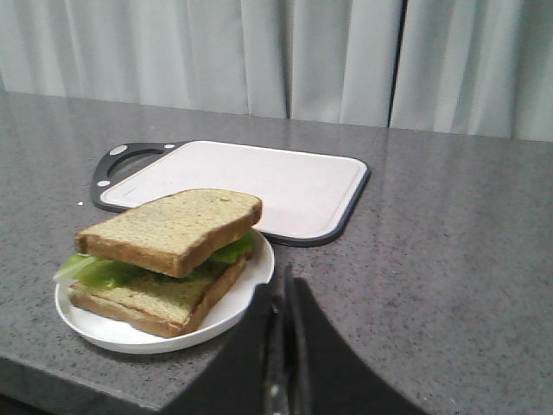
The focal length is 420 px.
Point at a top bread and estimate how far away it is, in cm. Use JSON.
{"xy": [174, 226], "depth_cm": 34.3}
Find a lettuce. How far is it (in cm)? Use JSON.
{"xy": [94, 271], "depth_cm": 34.3}
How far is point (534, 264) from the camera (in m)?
0.401
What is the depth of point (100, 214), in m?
0.508
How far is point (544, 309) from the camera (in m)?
0.348
